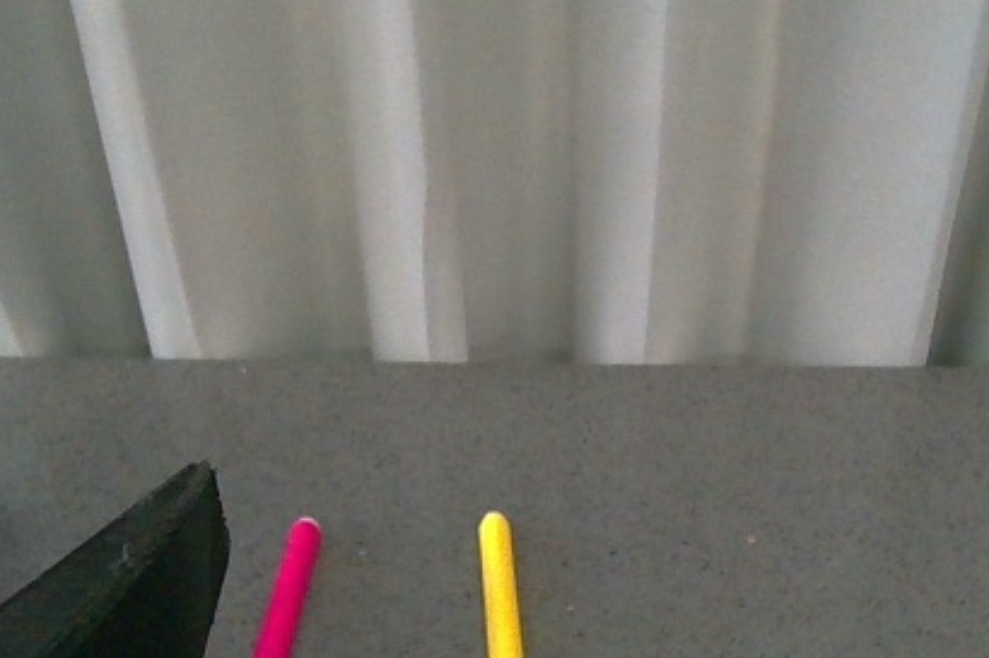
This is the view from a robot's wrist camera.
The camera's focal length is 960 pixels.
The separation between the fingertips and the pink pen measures 38 centimetres.
